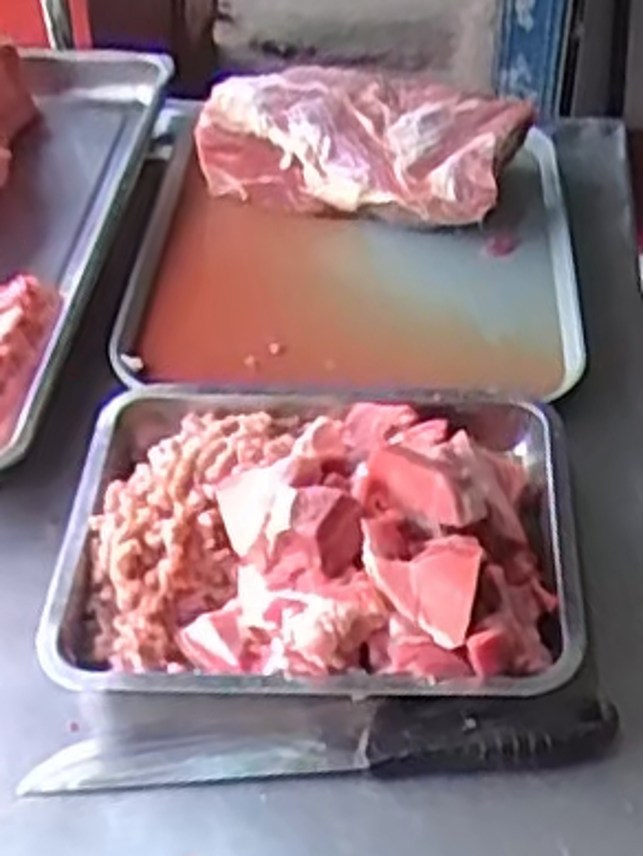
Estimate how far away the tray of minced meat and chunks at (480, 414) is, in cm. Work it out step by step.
Edges: (59, 547), (578, 551)
Physical size ≈ 31.6 cm
Size in pixels = √((578 - 59)² + (551 - 547)²) = 519 px
Focal length ≈ 1250 px
Distance from the camera = focal length · physical size / size in pixels = 1250 · 31.6 / 519 = 76.1 cm
